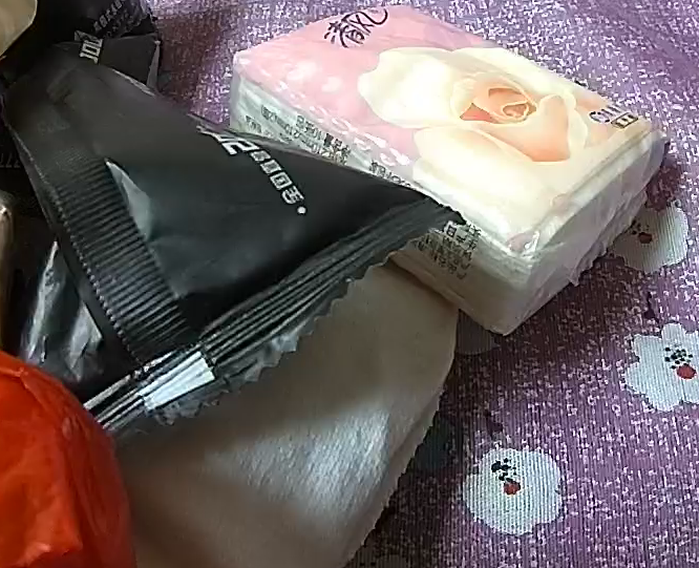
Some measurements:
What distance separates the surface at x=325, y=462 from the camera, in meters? 0.092m
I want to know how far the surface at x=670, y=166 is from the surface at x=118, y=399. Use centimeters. 12.5cm
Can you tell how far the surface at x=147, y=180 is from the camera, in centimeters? 8.5cm
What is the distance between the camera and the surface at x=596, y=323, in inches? 4.7in
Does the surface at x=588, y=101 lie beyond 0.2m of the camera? No
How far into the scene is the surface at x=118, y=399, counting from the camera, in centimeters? 7.5cm
